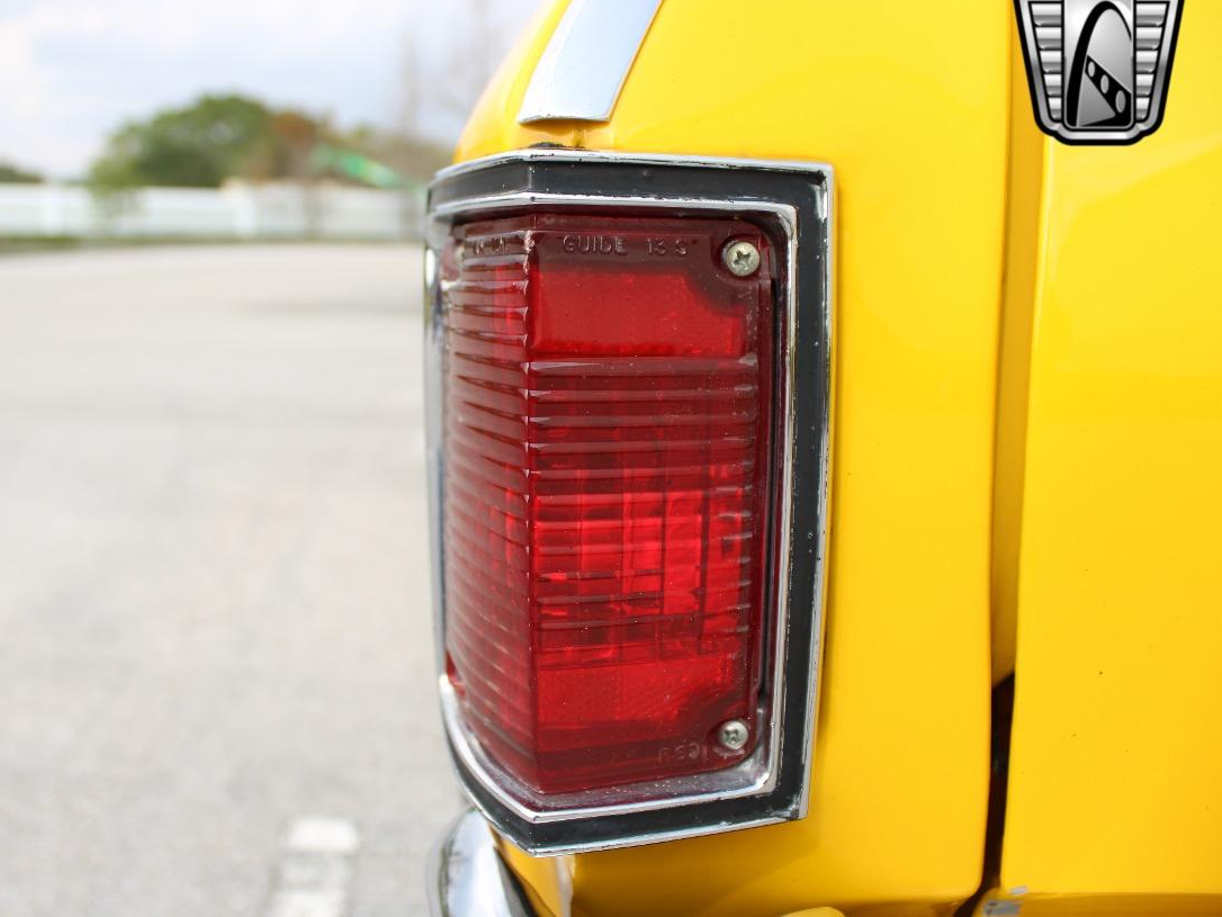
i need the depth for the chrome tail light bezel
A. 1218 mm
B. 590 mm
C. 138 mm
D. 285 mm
B
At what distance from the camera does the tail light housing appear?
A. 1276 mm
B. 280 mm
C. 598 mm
C
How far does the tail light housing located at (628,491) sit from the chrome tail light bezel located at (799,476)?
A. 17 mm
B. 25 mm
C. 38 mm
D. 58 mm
D
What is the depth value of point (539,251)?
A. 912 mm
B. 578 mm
B
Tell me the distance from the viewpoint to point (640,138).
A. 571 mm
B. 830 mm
A
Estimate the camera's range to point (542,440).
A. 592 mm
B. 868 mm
A
